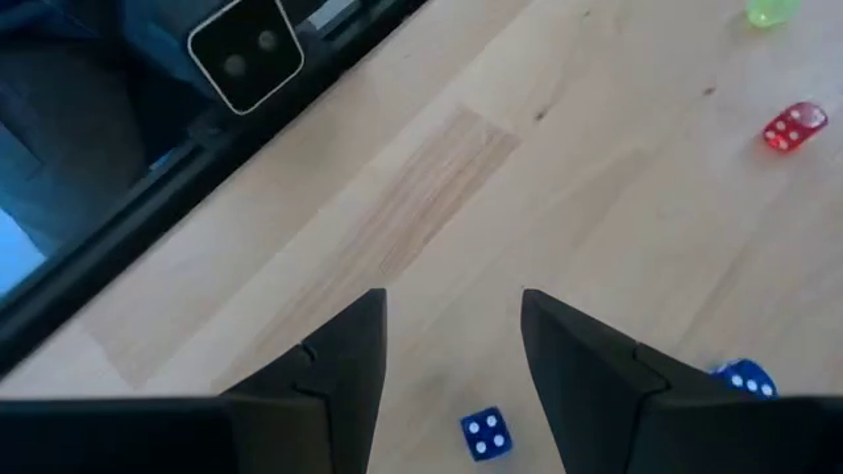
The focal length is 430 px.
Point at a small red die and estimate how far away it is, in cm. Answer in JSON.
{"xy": [804, 119], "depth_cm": 16.7}
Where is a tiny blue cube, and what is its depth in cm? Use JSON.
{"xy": [484, 429], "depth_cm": 13.5}
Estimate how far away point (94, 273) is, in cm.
18.2
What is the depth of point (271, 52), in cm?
18.4
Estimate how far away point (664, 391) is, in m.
0.059
